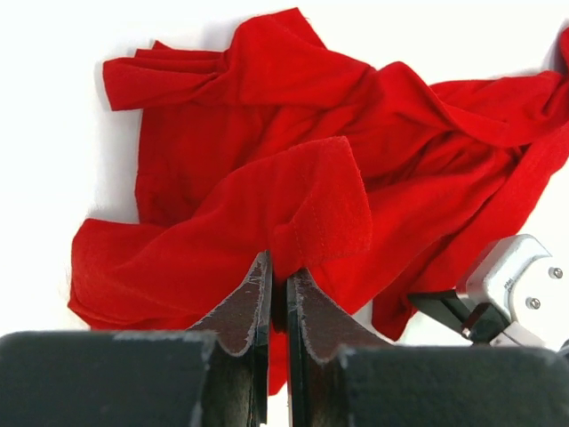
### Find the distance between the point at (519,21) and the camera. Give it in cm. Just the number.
37.7

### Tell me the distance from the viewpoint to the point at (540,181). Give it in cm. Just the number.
38.5

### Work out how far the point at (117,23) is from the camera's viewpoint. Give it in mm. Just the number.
222

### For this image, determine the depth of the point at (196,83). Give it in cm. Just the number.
22.6

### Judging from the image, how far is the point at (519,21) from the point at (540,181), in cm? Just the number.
15.9

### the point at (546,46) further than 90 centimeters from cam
no

